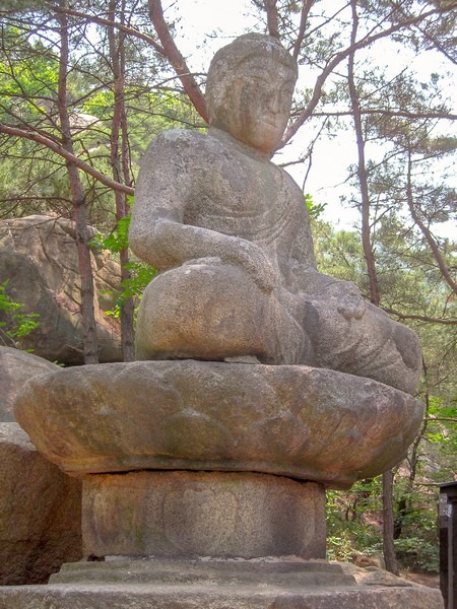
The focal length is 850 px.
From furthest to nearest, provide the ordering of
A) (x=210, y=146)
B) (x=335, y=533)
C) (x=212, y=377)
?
(x=335, y=533), (x=210, y=146), (x=212, y=377)

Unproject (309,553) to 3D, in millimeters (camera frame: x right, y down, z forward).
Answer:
(297, 916, 3107)

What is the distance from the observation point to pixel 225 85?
3930 mm

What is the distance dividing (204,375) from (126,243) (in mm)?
4873

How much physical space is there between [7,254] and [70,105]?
441 cm

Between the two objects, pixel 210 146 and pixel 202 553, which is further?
pixel 210 146

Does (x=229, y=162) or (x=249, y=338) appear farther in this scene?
(x=229, y=162)

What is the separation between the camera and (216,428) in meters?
2.71

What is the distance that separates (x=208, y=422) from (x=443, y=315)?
8.05 metres

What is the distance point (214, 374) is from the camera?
2.70 meters

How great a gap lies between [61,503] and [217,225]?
1371 millimetres

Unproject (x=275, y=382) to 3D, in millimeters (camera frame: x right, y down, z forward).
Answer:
(152, 251, 2727)

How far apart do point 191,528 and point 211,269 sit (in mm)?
888

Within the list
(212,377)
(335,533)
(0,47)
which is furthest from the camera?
(335,533)

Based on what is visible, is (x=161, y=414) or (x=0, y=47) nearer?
(x=161, y=414)

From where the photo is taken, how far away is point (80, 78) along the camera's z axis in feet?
32.1

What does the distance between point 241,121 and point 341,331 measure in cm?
116

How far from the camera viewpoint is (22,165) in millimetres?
11898

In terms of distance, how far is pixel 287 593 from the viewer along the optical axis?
2479 millimetres

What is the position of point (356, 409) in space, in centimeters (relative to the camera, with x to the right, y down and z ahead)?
(44, 36, 290)

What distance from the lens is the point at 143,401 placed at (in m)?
2.72

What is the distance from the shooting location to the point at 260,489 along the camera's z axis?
9.72 feet

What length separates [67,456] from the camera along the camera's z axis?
300cm
